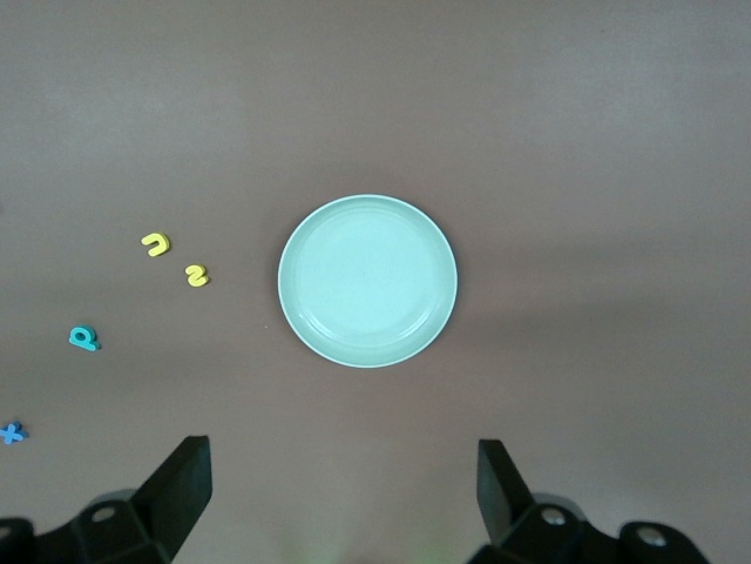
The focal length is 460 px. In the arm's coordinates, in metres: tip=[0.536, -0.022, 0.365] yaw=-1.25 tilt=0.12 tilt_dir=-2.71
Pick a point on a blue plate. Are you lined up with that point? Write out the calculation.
Blue plate: pixel (369, 264)
Spot straight below the gripper: (361, 263)
Error right in the image ≈ 0.008 m
Error up in the image ≈ -0.002 m
Image right, in the arm's axes = (cos(yaw), sin(yaw)) = (cos(-1.25), sin(-1.25)) = (0.315, -0.949)
Image up, in the arm's axes = (-sin(yaw), cos(yaw)) = (0.949, 0.315)
Move = error right × image right + error up × image up = 0.008 × (0.315, -0.949) + (-0.002) × (0.949, 0.315) = (0.001, -0.008) m
Goal = tip + move = (0.536, -0.022) + (0.001, -0.008) = (0.537, -0.030) m
Length of the move = √(0.001² + (-0.008)²) = 0.008 m
Lined up (within 0.02 m)? 0.008 < 0.02, so yes
